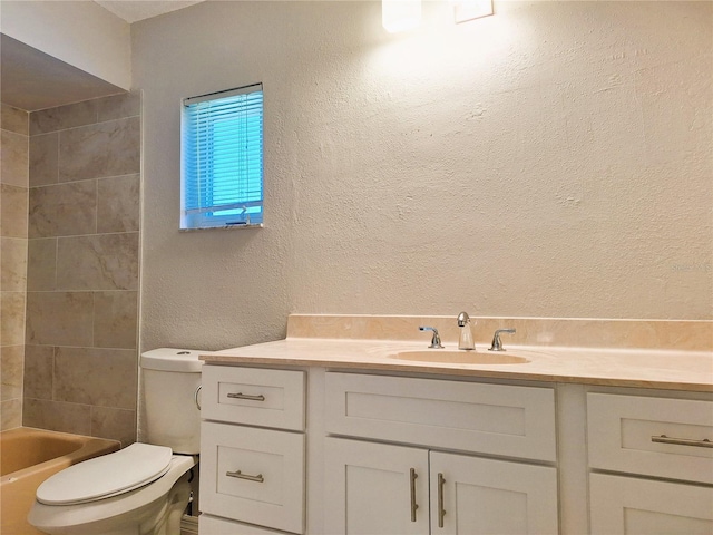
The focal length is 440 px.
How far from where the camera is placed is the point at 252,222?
5.96 ft

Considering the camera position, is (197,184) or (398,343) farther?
(197,184)

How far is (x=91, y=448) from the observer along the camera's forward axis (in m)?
1.87

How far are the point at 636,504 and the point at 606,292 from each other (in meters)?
0.65

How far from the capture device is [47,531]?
4.12ft

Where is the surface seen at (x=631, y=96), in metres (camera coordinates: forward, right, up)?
(1.33, 0.83, 0.52)

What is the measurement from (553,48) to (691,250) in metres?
0.75

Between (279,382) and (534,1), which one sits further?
(534,1)

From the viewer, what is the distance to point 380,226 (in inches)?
63.4

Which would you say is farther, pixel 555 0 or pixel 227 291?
pixel 227 291

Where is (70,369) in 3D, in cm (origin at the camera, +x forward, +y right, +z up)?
(207, -135, -48)

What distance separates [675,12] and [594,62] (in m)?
0.24

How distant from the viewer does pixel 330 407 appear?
1.13 metres

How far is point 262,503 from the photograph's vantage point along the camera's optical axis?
45.9 inches

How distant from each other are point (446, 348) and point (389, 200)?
56 centimetres

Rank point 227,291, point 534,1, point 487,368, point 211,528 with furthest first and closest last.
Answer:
point 227,291 > point 534,1 > point 211,528 > point 487,368

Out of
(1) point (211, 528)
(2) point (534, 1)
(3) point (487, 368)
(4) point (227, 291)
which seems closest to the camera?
(3) point (487, 368)

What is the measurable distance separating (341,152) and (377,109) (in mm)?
203

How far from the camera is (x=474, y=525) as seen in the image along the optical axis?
97 centimetres

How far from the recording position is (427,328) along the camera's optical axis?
53.8 inches

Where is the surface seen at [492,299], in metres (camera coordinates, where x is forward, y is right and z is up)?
(1.46, 0.45, -0.11)

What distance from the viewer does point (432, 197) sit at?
5.08 ft

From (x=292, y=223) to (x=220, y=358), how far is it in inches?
26.1
